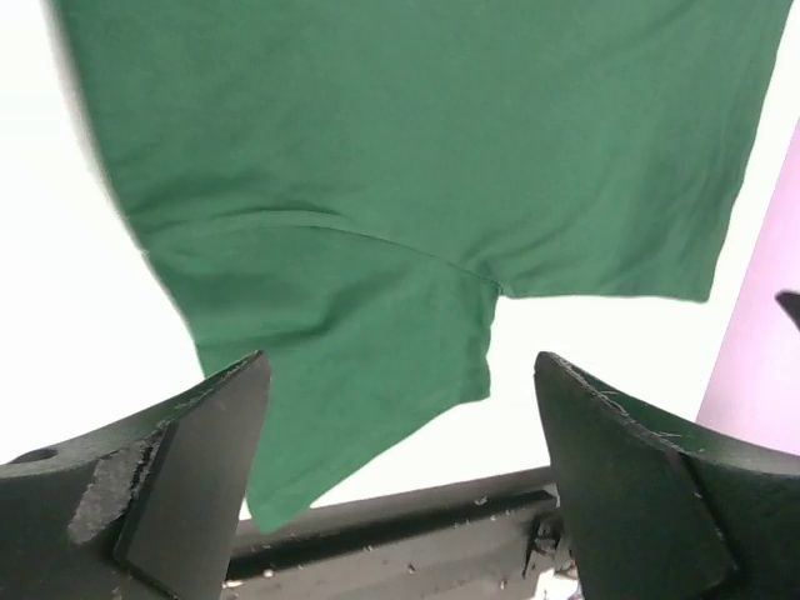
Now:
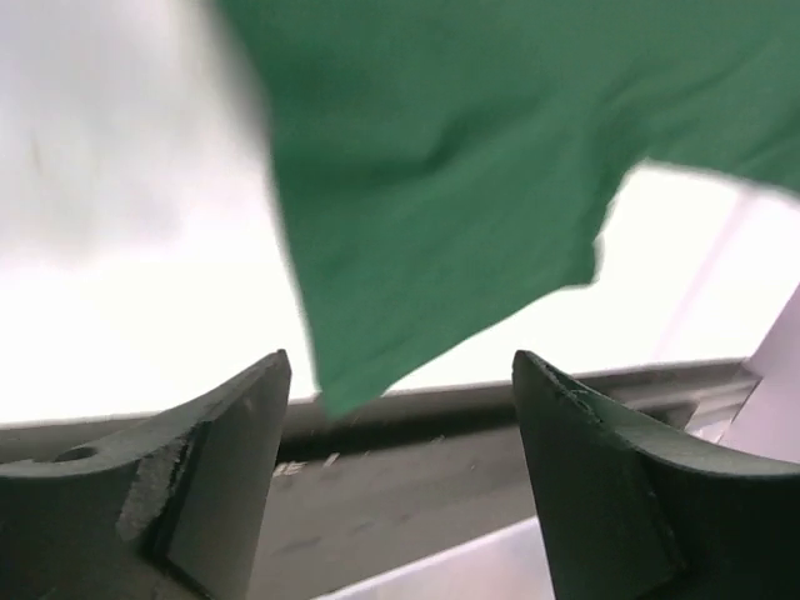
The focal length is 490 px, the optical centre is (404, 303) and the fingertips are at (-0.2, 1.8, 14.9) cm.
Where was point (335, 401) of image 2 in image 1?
[265, 521]
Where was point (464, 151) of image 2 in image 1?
[348, 315]
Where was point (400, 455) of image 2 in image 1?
[335, 565]
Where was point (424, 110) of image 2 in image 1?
[312, 293]
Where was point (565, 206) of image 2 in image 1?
[447, 341]
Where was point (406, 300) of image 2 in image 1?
[317, 431]
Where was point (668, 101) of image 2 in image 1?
[516, 254]
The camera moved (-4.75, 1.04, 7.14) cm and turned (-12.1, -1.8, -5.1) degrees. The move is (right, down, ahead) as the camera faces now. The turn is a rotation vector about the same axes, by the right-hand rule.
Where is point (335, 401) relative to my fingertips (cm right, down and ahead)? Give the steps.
Match in image 1: (265, 521)
Lens distortion: small
Without the rotation = (265, 521) rotated by (12.1, 1.8, 5.1) degrees = (277, 394)
Shift in x = 277 − 335 = -58 px
Pixels from centre = 277 − 404 = -127 px
Depth = (focal length × move right − pixels from centre × move ahead) ÷ shift = (490 × (-4.75) − (-127) × 7.14) ÷ (-58) = (-2327.5 − (-906.78)) ÷ (-58) = -1420.72 ÷ (-58) = 24.5 cm
Right of the camera = (x − centre x) × depth ÷ focal length = (335 − 404) × 24.5 ÷ 490 = -3.5 cm
Down from the camera = (y − centre y) × depth ÷ focal length = (401 − 303) × 24.5 ÷ 490 = 4.9 cm
Offset = (right, down, depth) − fingertips = (-3.5, 4.9, 24.5) − (-0.2, 1.8, 14.9) = (-3.3, 3.1, 9.6) cm
Between the fingers? no
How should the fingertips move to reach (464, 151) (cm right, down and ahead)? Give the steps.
Match in image 1: (348, 315)
Lens distortion: small
Without the rotation = (348, 315) rotated by (12.1, 1.8, 5.1) degrees = (367, 206)
Shift in x = 367 − 464 = -97 px
Pixels from centre = 367 − 404 = -37 px
Depth = (focal length × move right − pixels from centre × move ahead) ÷ shift = (490 × (-4.75) − (-37) × 7.14) ÷ (-97) = (-2327.5 − (-264.18)) ÷ (-97) = -2063.32 ÷ (-97) = 21.3 cm
Right of the camera = (x − centre x) × depth ÷ focal length = (464 − 404) × 21.3 ÷ 490 = 2.6 cm
Down from the camera = (y − centre y) × depth ÷ focal length = (151 − 303) × 21.3 ÷ 490 = -6.6 cm
Offset = (right, down, depth) − fingertips = (2.6, -6.6, 21.3) − (-0.2, 1.8, 14.9) = (2.8, -8.4, 6.4) cm
Between the fingers? no
